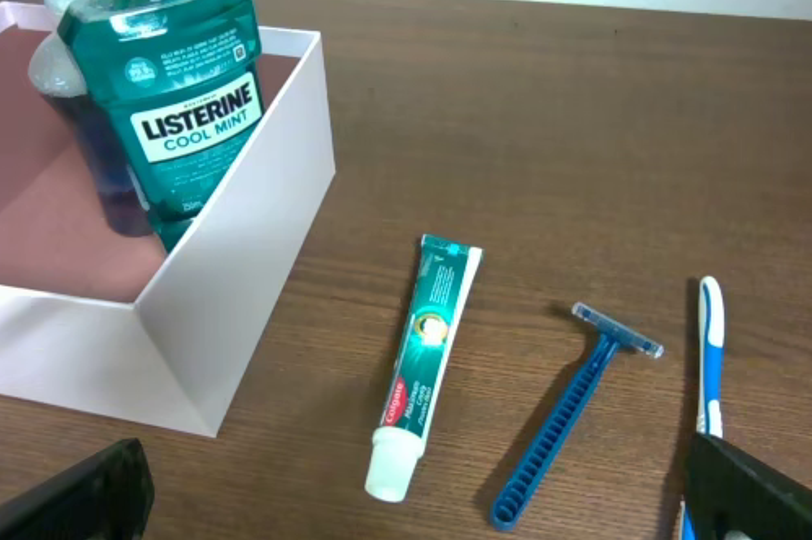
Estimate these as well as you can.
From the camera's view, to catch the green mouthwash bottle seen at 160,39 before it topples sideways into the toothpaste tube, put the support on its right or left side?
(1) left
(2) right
2
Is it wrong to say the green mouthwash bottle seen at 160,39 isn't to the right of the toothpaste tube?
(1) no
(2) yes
1
